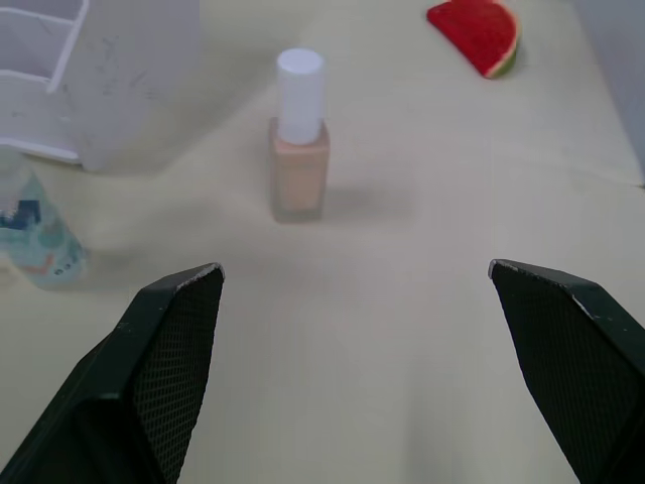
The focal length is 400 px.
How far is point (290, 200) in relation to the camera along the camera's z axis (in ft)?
0.830

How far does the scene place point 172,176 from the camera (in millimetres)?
282

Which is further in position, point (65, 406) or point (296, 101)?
point (296, 101)

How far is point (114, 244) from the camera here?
9.57 inches

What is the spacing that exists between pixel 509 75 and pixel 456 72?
0.060 meters

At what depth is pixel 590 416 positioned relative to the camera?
2.58 inches

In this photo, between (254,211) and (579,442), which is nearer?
(579,442)

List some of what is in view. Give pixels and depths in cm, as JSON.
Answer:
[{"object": "beige bottle", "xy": [298, 150], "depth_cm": 22.3}]

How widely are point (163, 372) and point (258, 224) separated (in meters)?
0.202

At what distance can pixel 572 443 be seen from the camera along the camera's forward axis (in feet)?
0.231

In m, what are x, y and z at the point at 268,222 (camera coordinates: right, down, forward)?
(-0.036, -0.010, 0.266)

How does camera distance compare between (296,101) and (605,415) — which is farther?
(296,101)

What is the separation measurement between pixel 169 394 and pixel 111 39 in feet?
0.876

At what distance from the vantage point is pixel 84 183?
10.67 inches

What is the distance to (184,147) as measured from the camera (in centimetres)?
30.1

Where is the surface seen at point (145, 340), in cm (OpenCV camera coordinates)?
(-2.8, 1.6, 6.2)

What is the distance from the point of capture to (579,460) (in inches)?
2.70

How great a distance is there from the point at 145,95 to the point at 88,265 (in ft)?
0.490
